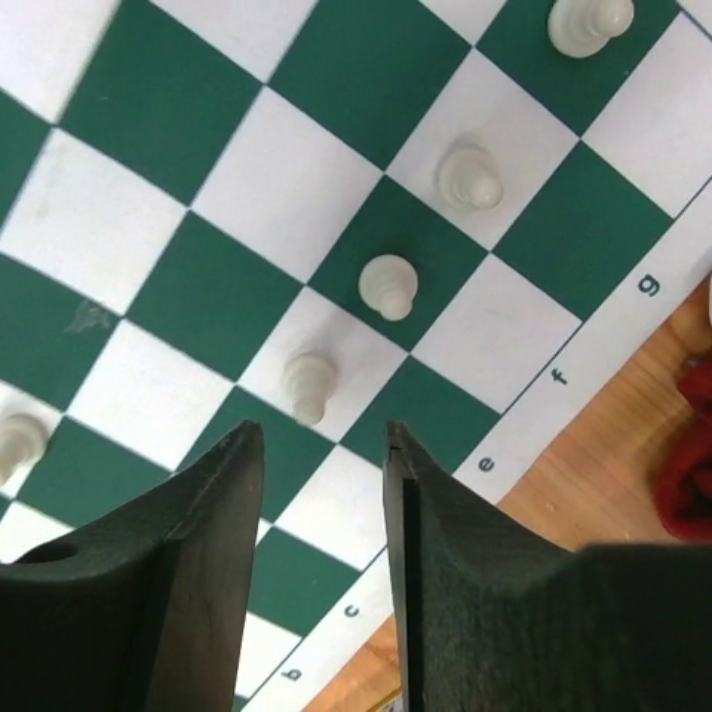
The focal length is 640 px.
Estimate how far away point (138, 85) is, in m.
0.15
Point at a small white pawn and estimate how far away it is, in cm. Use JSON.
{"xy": [307, 371], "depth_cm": 18.2}
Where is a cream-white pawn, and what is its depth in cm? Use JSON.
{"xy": [18, 436], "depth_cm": 18.8}
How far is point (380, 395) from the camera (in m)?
0.19
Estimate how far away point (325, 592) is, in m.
0.22
